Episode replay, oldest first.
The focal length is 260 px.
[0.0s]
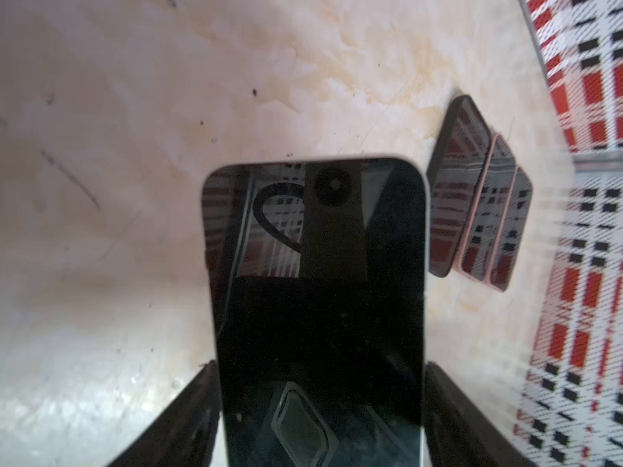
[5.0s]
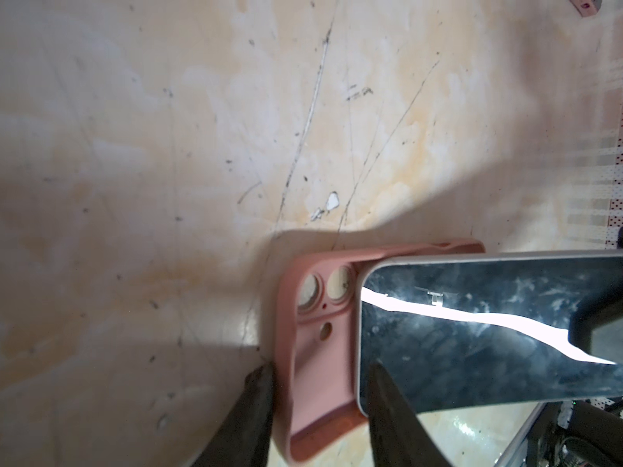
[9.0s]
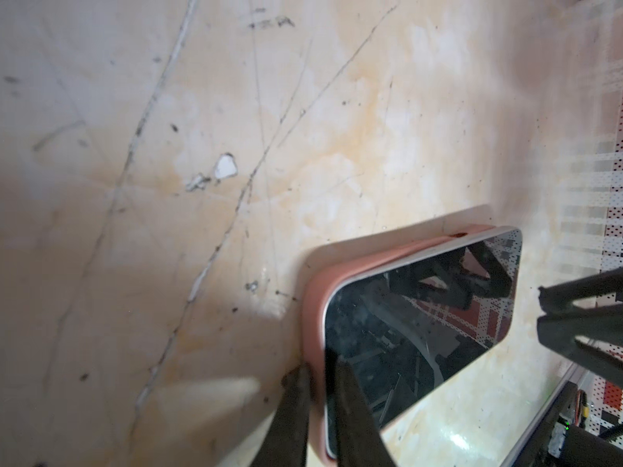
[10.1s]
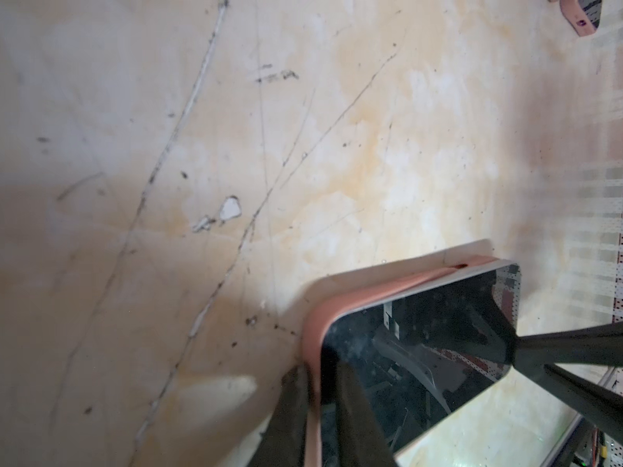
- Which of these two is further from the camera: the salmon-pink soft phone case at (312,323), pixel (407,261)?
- Pixel (407,261).
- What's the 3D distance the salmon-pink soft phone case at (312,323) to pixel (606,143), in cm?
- 46.4 cm.
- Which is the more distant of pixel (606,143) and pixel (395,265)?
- Pixel (606,143).
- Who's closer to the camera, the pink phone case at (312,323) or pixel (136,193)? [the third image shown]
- Pixel (136,193).
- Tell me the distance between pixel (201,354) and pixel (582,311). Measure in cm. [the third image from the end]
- 16.8 cm.
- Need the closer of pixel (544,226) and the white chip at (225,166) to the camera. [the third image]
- The white chip at (225,166).
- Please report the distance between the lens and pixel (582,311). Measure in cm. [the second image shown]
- 12.1 cm.
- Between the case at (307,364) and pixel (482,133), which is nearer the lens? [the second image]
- The case at (307,364).
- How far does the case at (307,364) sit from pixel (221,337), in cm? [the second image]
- 3.6 cm.
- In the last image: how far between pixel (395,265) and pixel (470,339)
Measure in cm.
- 6.4 cm.
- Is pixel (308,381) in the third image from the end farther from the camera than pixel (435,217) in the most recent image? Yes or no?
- No.
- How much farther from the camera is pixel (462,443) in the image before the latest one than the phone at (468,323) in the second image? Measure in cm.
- 7.1 cm.
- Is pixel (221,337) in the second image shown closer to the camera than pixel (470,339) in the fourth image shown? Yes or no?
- Yes.
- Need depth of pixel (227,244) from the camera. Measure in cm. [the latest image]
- 8.3 cm.
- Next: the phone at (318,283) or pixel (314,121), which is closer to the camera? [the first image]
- The phone at (318,283).
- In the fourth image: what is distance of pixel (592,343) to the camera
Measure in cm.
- 13.8 cm.
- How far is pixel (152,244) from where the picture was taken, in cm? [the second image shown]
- 7.5 cm.
